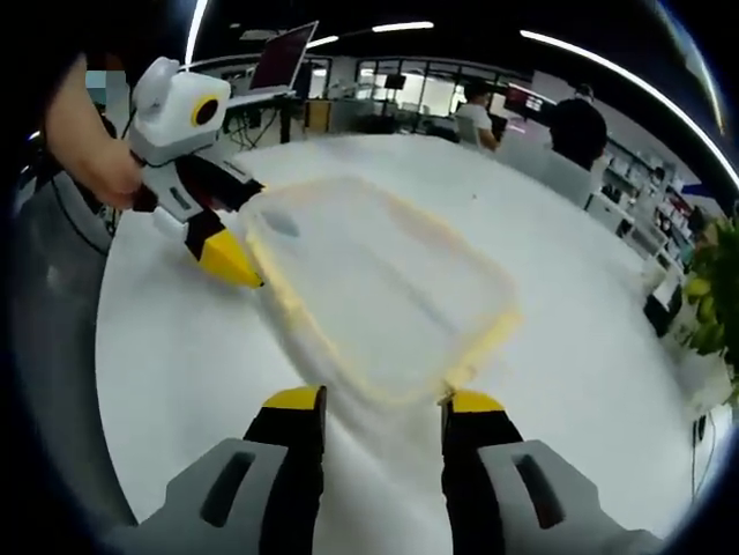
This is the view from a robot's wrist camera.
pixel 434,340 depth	17 cm
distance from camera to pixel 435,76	385 cm
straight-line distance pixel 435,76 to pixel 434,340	595 cm
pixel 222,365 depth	13 cm
